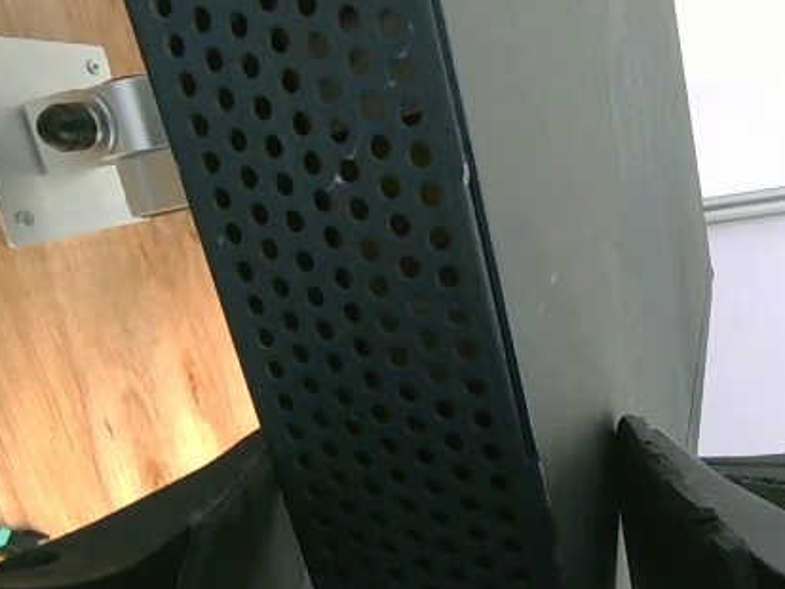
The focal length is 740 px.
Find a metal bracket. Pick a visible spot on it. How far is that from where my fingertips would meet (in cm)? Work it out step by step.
Where the fingertips would meet: pixel (468, 435), depth ≈ 14.9 cm
Metal bracket: pixel (59, 185), depth ≈ 38.3 cm
Ahead = object depth - fingertip depth = 38.3 - 14.9 = 23.4 cm
Right of the fingertips ≈ -21.6 cm
Down from the fingertips ≈ -10.0 cm
Distance = √(ahead² + right² + down²) = √(23.4² + (-21.6)² + (-10.0)²) = 33.4 cm
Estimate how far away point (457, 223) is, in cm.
9.0
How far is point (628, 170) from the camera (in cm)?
20.1
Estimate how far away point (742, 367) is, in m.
0.935
